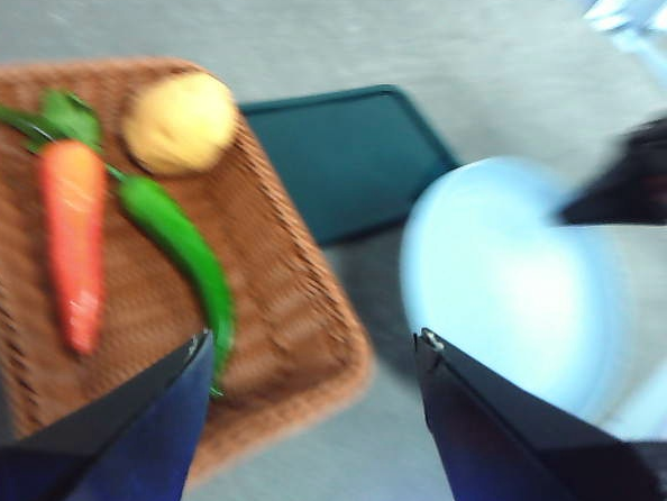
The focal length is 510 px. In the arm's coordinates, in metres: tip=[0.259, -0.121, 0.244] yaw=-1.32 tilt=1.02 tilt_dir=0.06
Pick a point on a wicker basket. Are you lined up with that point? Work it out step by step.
Wicker basket: at (301, 358)
Where the gripper would land if it went straight down: below the picture
Error right in the picture ≈ 0.053 m
Error up in the picture ≈ 0.098 m
Picture right, in the arm's axes = (cos(yaw), sin(yaw)) = (cos(-1.32), sin(-1.32)) = (0.248, -0.969)
Picture up, in the arm's axes = (-sin(yaw), cos(yaw)) = (0.969, 0.248)
Move = error right × picture right + error up × picture up = 0.053 × (0.248, -0.969) + 0.098 × (0.969, 0.248) = (0.108, -0.027) m
New position = tip + move = (0.259, -0.121) + (0.108, -0.027) = (0.367, -0.148) m
Length of the move = √(0.108² + (-0.027)²) = 0.111 m
Lined up (within 0.02 m)? 0.111 ≥ 0.02, so no
